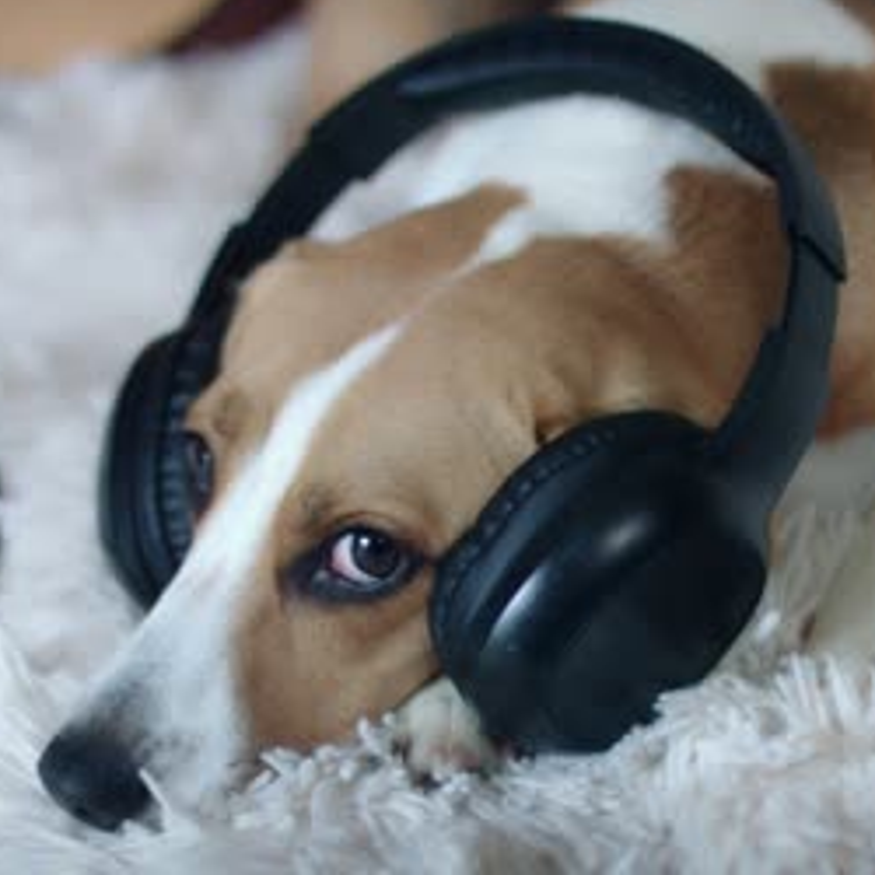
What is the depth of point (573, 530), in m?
0.666
